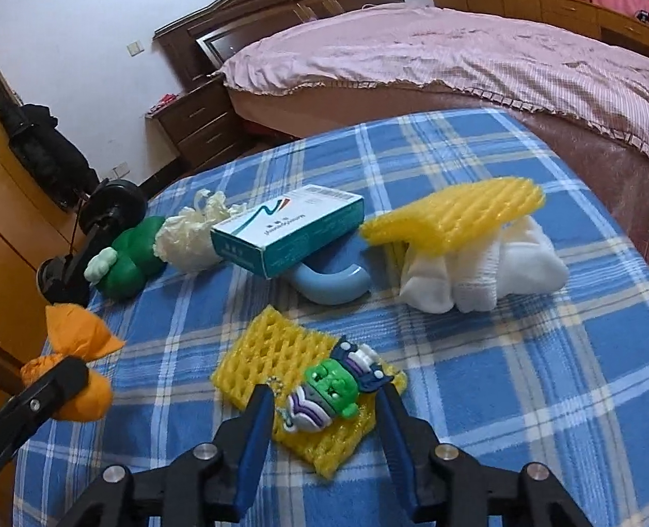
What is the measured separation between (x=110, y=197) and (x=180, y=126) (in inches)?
58.58

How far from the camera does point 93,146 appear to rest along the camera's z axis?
1478 mm

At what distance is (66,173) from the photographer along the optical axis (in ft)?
3.60

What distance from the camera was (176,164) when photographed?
187.9 cm

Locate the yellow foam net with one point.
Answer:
[324,452]

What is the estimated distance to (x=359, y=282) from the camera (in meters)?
0.17

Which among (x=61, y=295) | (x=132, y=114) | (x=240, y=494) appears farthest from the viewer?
(x=132, y=114)

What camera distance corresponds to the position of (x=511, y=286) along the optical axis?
124 mm

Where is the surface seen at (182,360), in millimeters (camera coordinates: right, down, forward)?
(-91, 59, 181)

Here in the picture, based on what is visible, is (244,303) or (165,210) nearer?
(244,303)

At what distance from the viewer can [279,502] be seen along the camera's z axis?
0.11 m

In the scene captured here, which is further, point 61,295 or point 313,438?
point 61,295

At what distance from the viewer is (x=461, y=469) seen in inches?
2.41

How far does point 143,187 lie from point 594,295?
7.291 feet

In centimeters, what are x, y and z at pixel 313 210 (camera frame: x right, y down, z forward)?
(-0.7, -3.1, 18.7)

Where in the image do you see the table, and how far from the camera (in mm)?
[527, 418], 103 mm

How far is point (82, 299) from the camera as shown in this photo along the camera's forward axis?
26.4cm

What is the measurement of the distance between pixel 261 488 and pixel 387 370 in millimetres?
81

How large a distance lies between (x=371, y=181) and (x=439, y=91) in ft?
1.91
